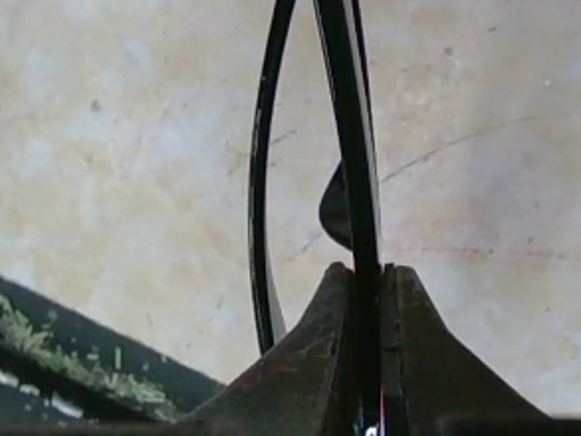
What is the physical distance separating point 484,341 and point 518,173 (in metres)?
0.064

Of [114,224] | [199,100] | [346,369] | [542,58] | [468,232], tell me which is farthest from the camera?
[114,224]

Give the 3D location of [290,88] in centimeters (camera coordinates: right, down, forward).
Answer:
(0.0, -4.7, 28.4)

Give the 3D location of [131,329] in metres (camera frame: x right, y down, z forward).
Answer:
(-0.063, 0.045, 0.331)

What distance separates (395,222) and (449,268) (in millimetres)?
26

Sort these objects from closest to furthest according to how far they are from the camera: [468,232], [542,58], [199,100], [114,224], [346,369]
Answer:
[346,369] < [542,58] < [468,232] < [199,100] < [114,224]

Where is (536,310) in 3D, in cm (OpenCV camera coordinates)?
(8.8, 3.3, 27.3)

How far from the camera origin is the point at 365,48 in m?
0.270

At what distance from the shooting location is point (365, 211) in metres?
0.125

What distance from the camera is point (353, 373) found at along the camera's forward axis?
0.316ft

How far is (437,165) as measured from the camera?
0.272 m

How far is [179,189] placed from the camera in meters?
0.309

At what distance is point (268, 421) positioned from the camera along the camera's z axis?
79 millimetres

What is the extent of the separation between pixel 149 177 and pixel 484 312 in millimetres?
138

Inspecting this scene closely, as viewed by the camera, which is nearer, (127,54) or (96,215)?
(127,54)

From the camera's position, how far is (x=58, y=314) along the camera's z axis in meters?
0.360

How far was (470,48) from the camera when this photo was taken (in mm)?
258

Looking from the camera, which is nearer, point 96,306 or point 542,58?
point 542,58

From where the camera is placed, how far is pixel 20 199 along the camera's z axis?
334 millimetres

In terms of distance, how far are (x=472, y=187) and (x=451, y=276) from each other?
34 mm

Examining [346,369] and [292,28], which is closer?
[346,369]

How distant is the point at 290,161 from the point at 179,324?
0.084 metres
